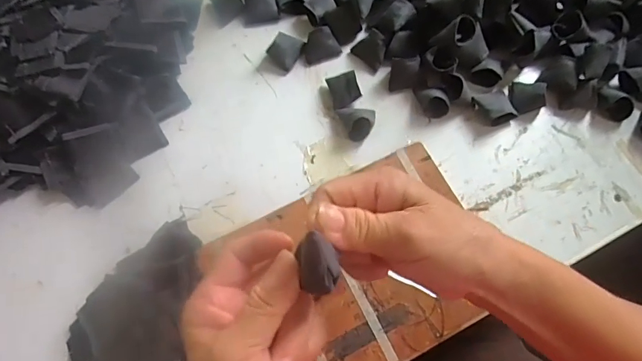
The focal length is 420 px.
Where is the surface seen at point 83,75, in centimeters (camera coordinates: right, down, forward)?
(-25.1, -11.1, 44.3)

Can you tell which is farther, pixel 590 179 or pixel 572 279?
pixel 590 179

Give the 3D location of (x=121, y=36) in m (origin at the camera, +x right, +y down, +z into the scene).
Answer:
(-0.223, -0.161, 0.468)

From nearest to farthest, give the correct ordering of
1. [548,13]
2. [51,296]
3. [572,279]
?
[572,279]
[51,296]
[548,13]

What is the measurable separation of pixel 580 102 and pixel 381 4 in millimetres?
249

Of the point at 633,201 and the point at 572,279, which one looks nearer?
the point at 572,279

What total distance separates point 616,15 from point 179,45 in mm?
506

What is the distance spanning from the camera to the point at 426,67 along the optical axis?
46.5 centimetres

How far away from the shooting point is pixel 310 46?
1.617ft

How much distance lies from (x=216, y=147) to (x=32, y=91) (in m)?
0.192

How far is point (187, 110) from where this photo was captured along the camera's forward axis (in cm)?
47.7

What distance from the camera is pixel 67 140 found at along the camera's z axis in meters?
0.442

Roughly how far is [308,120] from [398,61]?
12.0cm

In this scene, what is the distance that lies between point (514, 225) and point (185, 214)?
0.340 m

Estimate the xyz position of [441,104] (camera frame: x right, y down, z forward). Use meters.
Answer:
(0.131, -0.083, 0.454)

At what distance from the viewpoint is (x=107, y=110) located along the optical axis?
1.476ft

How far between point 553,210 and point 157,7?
50.4 cm

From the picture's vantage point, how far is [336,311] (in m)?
0.393

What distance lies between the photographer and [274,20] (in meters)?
0.519

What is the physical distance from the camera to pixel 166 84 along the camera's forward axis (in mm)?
471

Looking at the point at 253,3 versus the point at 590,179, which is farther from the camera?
the point at 253,3

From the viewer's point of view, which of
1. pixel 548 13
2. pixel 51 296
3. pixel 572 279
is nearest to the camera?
pixel 572 279

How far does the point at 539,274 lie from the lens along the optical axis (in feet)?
0.746
